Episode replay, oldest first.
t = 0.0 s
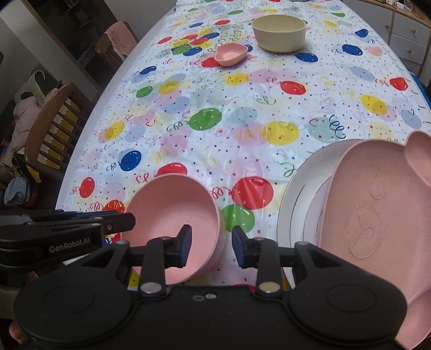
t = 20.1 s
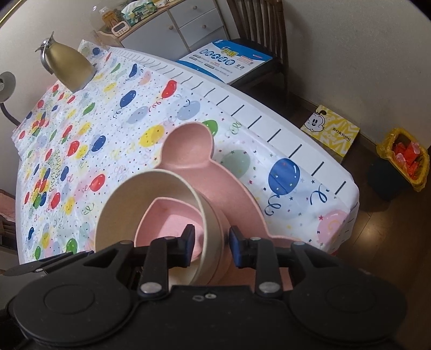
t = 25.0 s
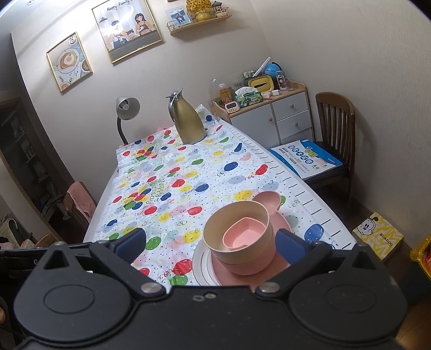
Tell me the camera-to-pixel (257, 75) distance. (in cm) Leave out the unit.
125.5
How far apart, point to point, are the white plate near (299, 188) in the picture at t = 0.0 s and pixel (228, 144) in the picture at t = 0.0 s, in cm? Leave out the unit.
11.4
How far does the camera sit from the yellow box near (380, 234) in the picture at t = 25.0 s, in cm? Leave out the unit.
78.3
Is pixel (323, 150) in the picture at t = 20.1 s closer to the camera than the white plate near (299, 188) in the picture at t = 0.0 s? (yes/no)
no
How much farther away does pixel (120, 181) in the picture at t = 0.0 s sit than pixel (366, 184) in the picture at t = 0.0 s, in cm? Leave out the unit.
13.0
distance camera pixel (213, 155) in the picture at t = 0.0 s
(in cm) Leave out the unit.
26.2
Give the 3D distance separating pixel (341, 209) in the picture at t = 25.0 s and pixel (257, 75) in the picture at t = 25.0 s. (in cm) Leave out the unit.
107.5
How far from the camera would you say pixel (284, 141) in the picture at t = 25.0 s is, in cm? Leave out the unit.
126.3
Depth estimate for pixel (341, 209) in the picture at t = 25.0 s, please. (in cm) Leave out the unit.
107.7
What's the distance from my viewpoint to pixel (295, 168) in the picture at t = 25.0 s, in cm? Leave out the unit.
99.6
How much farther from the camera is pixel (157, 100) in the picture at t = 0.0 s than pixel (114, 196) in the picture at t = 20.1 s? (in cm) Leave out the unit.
20.0
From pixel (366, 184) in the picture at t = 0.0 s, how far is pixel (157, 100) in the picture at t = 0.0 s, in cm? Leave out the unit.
36.2
